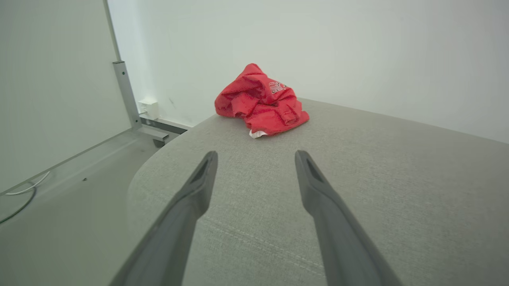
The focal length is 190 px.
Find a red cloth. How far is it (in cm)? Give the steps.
Pixel: (257, 99)
Opposite edges: (229, 84), (293, 127)
Size in pixels = √((293 − 229)² + (127 − 84)²) = 77 px
True size ≈ 15.2 cm
Depth = focal length × true size / size in pixels = 190 × 15.2 / 77 = 37.5 cm
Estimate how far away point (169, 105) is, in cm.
98.9
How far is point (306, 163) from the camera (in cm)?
9.8
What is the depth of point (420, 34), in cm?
51.3
